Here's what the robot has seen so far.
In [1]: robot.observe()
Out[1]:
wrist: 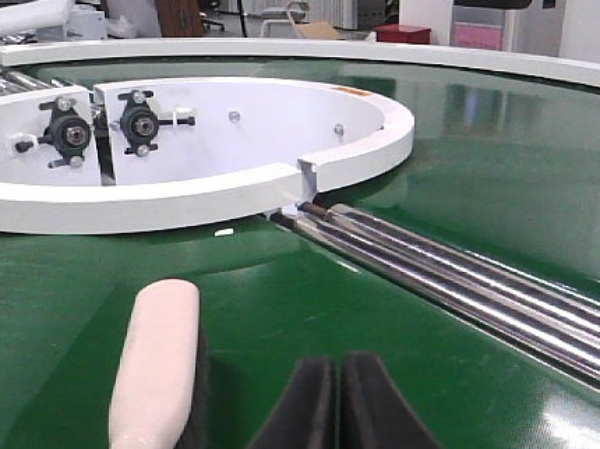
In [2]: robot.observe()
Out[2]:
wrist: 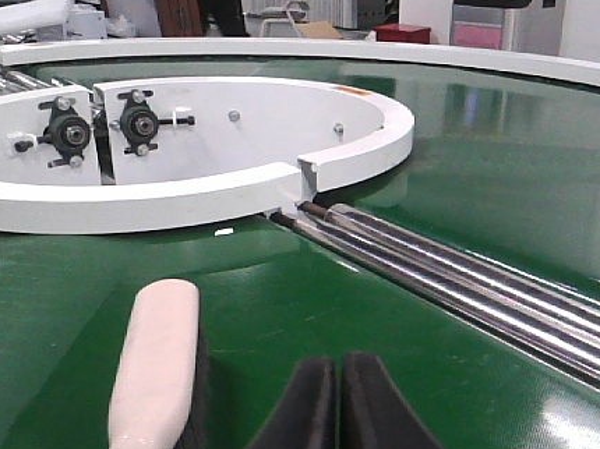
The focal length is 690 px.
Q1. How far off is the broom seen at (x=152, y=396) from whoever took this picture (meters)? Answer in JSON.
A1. {"result_m": 0.317}

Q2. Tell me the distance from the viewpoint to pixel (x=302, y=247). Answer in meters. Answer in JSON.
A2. {"result_m": 0.613}

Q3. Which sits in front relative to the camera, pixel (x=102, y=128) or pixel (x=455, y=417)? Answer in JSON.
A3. {"result": "pixel (x=455, y=417)"}

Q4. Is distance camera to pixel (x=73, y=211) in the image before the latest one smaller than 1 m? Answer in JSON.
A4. {"result": true}

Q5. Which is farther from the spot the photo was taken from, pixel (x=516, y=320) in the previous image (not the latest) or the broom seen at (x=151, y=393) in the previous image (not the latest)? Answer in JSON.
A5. {"result": "pixel (x=516, y=320) in the previous image (not the latest)"}

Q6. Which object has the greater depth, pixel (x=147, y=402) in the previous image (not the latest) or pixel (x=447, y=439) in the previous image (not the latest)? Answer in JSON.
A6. {"result": "pixel (x=447, y=439) in the previous image (not the latest)"}

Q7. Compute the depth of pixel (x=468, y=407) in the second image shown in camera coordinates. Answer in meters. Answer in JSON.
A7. {"result_m": 0.394}

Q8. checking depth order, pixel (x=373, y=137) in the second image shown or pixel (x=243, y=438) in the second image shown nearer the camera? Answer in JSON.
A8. {"result": "pixel (x=243, y=438) in the second image shown"}

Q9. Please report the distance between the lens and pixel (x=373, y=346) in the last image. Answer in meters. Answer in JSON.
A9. {"result_m": 0.459}

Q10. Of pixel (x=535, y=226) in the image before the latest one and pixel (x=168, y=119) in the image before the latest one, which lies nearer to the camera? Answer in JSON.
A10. {"result": "pixel (x=535, y=226) in the image before the latest one"}

